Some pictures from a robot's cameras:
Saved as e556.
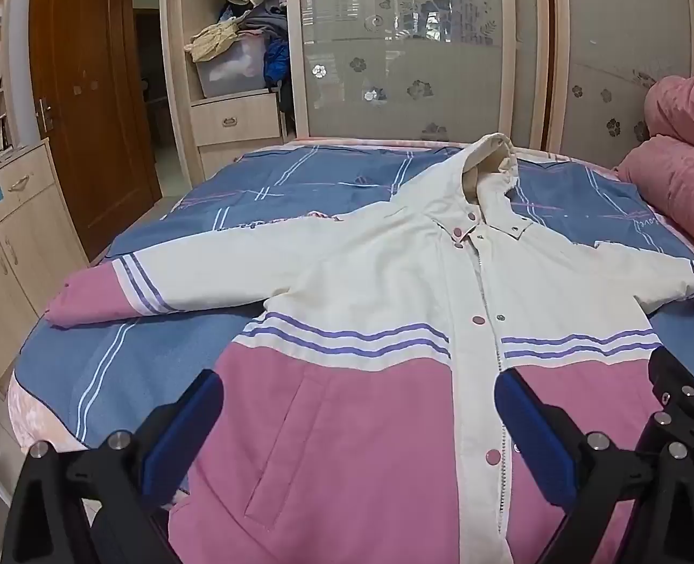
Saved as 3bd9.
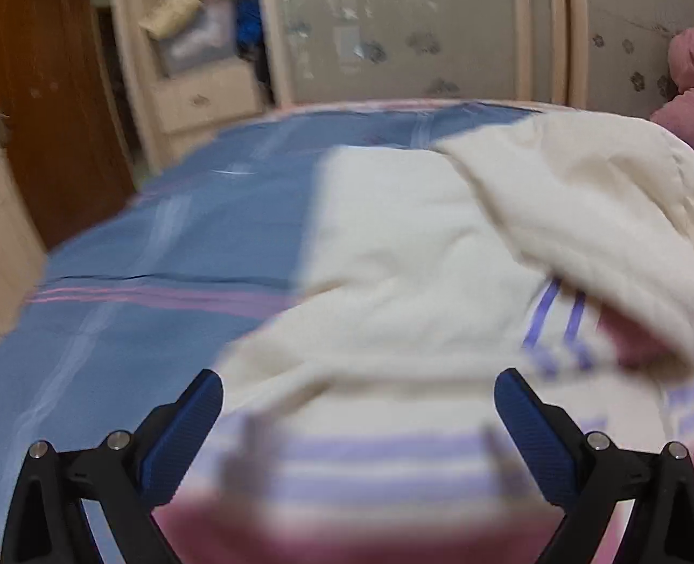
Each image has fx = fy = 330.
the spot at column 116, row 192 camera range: 174.6 cm
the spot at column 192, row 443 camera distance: 8.4 cm
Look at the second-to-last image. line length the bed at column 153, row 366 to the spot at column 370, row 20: 124.3 cm
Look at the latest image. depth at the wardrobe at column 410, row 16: 75.8 cm
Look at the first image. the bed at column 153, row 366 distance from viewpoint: 32.6 cm
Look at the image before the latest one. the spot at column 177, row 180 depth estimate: 238.8 cm
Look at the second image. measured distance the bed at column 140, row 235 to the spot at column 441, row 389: 36.0 cm
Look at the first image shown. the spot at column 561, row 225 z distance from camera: 60.7 cm
